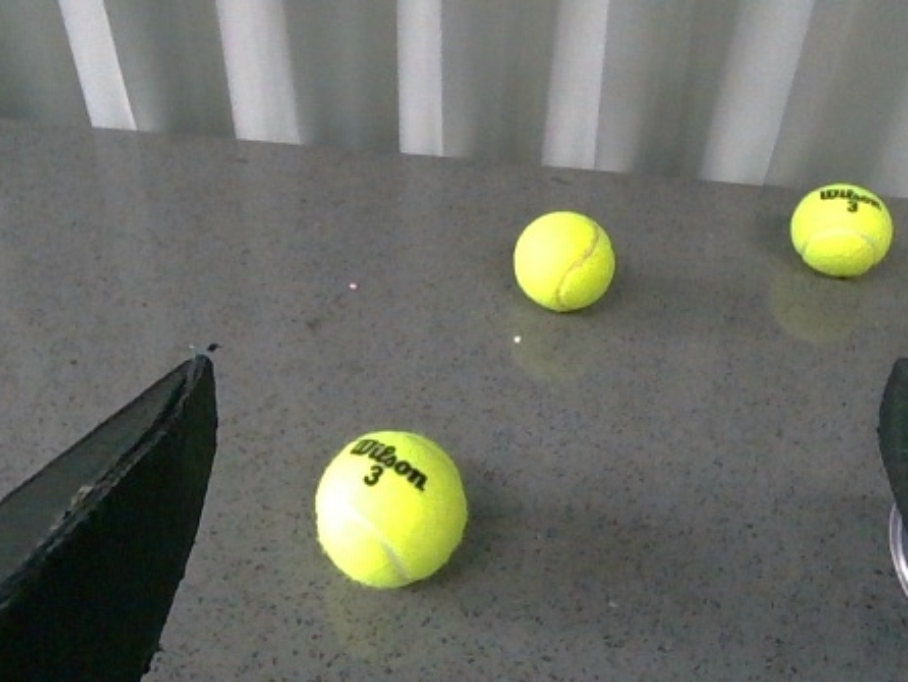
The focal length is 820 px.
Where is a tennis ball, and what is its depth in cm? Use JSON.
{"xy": [389, 499], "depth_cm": 35.0}
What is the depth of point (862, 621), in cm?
36.7
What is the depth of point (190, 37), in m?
0.744
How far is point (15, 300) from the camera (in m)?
0.547
